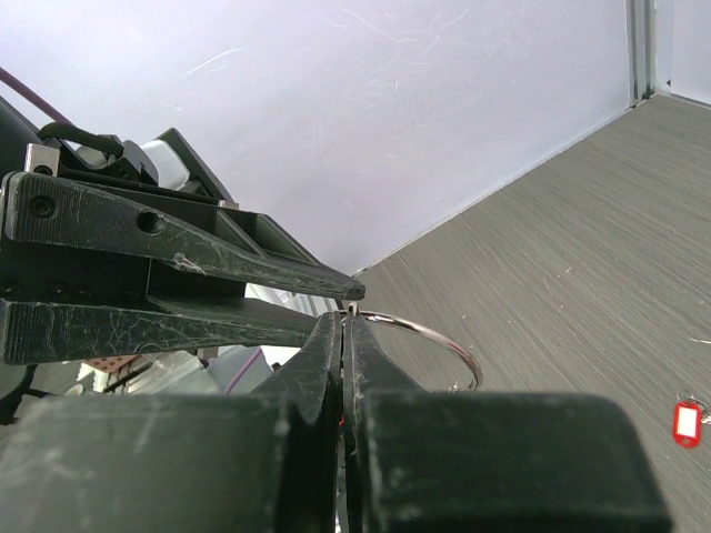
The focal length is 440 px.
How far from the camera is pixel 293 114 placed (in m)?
0.715

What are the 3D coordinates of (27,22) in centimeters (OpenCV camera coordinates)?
(-41.5, -32.0, 55.7)

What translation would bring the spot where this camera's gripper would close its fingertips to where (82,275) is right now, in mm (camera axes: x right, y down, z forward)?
(-96, -16, 10)

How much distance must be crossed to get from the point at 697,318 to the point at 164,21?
78.4cm

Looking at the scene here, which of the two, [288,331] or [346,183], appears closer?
[288,331]

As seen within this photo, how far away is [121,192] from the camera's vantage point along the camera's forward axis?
16.4 centimetres

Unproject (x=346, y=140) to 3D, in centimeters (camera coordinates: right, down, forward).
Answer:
(-0.6, -22.9, 76.3)

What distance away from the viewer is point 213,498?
30mm

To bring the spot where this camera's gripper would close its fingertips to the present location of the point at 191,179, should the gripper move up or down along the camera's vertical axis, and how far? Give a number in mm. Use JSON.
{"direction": "up", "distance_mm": 126}

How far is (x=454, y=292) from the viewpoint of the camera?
28.07 inches

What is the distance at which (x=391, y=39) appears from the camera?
685mm

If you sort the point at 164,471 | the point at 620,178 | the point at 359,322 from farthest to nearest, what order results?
the point at 620,178 > the point at 359,322 > the point at 164,471

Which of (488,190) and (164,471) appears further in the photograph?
(488,190)

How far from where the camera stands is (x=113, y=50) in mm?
599

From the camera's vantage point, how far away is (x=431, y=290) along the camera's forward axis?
0.740m

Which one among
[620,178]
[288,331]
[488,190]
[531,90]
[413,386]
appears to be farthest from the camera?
[488,190]

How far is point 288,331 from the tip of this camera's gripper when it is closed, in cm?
2.3

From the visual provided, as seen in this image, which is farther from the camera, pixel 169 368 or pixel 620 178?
pixel 169 368

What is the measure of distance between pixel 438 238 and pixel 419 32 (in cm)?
34.8

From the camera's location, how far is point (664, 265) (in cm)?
57.6

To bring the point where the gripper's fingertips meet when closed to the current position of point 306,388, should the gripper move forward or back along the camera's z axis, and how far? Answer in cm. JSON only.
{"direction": "back", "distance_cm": 6.6}

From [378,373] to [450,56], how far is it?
0.756 meters

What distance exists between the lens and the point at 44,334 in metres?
0.147

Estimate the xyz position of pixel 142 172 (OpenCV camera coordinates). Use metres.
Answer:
(-0.146, -0.070, 0.307)

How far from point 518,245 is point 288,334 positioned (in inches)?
25.07

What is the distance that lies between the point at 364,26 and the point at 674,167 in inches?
20.93

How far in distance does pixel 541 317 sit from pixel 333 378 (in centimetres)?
58.9
